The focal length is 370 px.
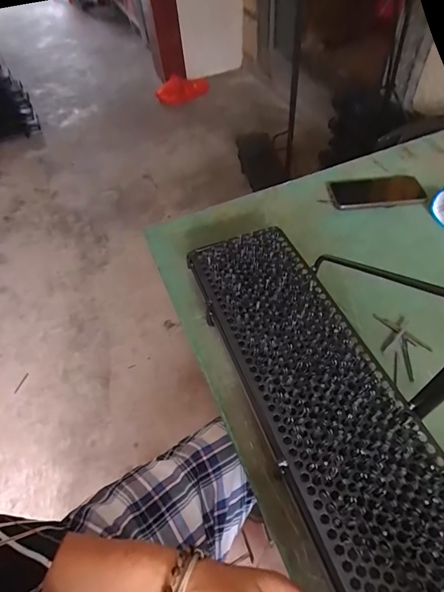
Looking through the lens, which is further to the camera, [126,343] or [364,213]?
[126,343]

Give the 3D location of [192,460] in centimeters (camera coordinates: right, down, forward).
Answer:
(-3.8, 21.2, 47.2)

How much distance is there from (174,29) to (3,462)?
97.08 inches

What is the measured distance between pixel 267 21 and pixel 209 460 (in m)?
2.455

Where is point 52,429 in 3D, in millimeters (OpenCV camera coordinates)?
(-521, 411, 1124)

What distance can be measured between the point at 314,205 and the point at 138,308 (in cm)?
82.2

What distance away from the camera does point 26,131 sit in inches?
90.03

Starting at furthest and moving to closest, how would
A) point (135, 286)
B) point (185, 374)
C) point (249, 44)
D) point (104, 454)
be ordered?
1. point (249, 44)
2. point (135, 286)
3. point (185, 374)
4. point (104, 454)

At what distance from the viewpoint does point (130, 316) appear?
1.315 m

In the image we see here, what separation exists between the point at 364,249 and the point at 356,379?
12.34 inches

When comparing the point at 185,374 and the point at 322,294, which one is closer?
the point at 322,294

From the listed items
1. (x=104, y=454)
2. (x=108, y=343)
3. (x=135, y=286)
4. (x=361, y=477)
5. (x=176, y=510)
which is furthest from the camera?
(x=135, y=286)

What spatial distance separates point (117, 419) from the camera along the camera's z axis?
1093 mm

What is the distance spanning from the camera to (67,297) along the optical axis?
4.862 ft

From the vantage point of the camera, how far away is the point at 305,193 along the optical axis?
2.281ft

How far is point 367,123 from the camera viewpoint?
1438 millimetres

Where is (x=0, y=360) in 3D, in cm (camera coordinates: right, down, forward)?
(-76.0, 22.2, 125.7)

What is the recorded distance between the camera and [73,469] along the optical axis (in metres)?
1.018

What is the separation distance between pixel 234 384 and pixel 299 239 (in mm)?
310

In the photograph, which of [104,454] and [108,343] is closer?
[104,454]

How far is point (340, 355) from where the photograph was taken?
401 mm

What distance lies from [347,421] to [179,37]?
105.46 inches

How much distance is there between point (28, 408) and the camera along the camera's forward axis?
3.829 feet
